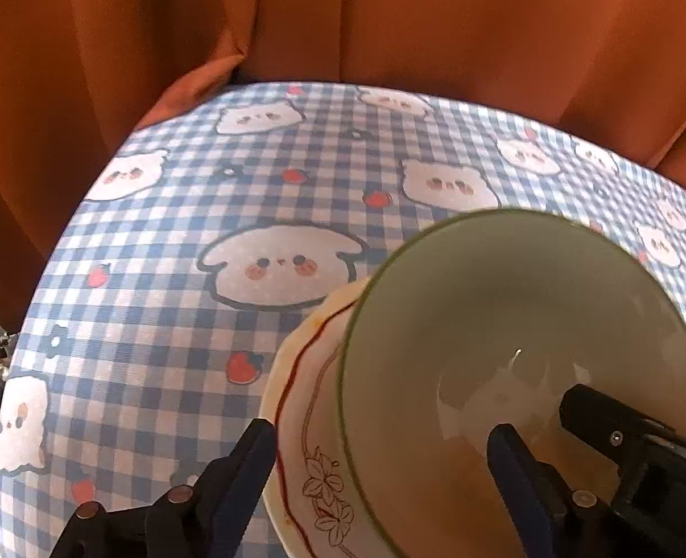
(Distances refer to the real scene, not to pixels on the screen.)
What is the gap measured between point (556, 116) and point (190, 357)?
57.7 cm

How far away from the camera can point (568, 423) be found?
0.339 feet

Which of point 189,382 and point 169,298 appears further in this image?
point 169,298

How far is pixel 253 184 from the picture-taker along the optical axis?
0.300 metres

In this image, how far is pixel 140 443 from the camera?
0.169 m

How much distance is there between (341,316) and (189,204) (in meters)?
0.195

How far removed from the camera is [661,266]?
1.030 feet

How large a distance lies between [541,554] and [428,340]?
0.243ft

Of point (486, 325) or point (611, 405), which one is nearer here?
point (611, 405)

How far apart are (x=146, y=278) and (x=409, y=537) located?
9.67 inches

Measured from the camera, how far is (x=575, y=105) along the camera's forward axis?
40.9cm

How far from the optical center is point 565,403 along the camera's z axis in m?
0.108

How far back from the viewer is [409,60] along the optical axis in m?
0.402

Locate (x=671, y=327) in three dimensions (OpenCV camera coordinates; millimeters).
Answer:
(115, 12, 83)

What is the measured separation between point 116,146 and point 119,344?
36.4 cm

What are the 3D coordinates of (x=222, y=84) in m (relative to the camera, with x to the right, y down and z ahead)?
(-0.163, -0.262, 0.396)

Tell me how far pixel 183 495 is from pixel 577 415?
13.1cm

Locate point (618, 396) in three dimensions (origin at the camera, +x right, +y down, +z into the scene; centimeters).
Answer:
(10.5, 4.1, 9.8)

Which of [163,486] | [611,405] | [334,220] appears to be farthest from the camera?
[334,220]

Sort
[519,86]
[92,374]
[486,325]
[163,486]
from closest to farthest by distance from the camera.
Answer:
[486,325]
[163,486]
[92,374]
[519,86]

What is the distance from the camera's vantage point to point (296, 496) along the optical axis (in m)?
0.118

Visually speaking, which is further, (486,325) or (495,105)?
(495,105)

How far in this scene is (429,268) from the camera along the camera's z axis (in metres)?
0.107
